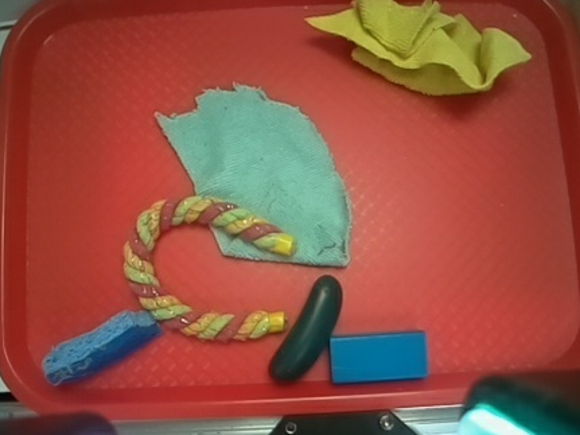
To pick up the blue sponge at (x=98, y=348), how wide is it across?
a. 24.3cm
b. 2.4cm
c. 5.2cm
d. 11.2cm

b.

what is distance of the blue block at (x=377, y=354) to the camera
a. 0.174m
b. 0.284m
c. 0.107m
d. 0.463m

b.

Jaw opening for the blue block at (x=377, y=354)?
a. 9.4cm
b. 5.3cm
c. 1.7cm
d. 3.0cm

d.

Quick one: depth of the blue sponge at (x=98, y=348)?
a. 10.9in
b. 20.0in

a.

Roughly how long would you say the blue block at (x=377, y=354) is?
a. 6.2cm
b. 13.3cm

a.

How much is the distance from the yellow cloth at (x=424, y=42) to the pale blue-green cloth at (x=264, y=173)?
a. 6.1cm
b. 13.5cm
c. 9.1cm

b.

